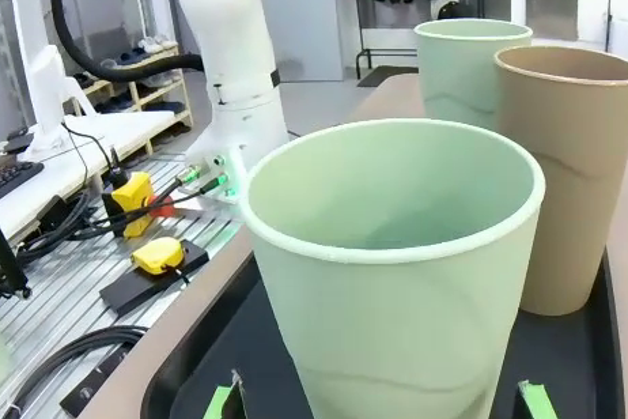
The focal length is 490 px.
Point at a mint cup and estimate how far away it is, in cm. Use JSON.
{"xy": [390, 227], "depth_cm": 19.1}
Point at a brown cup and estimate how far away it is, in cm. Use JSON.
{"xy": [570, 102], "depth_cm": 21.3}
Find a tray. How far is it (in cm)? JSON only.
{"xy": [570, 354], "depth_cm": 27.7}
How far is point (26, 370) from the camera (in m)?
0.492
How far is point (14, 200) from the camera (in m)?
0.750
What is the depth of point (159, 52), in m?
2.880
